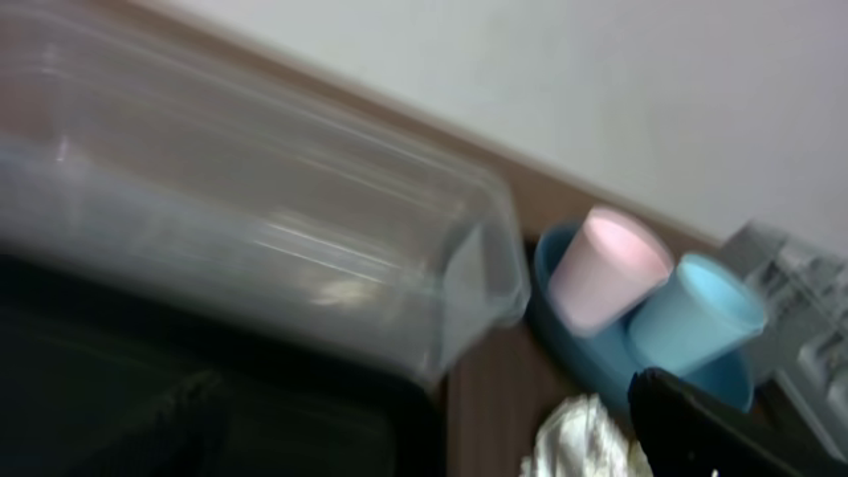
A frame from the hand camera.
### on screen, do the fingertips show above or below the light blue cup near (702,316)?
below

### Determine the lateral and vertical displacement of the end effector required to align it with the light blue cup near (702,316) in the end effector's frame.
right 0.210 meters, down 0.123 meters

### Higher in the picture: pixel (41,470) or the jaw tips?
the jaw tips

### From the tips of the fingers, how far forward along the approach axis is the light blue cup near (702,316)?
0.196 meters

